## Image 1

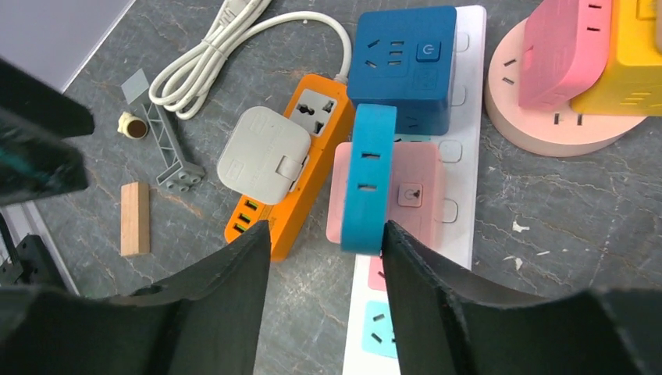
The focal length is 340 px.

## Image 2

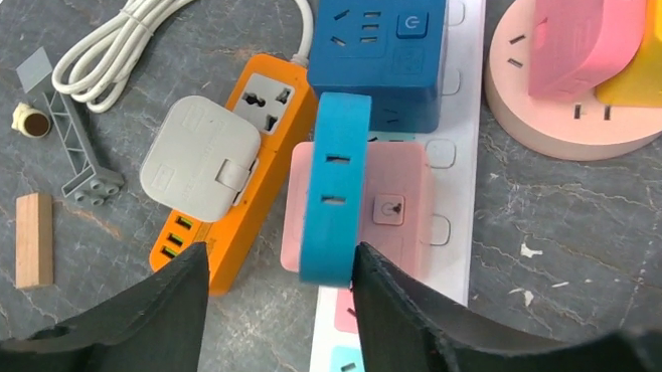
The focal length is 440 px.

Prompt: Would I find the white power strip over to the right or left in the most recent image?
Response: right

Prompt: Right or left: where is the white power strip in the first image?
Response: right

